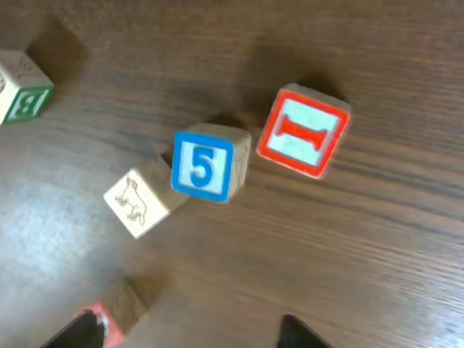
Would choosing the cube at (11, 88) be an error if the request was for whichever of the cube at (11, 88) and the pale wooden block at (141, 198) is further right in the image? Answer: yes
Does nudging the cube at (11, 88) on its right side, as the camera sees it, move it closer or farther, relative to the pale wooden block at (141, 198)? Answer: farther
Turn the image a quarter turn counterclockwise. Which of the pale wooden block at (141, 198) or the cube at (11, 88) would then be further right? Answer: the pale wooden block
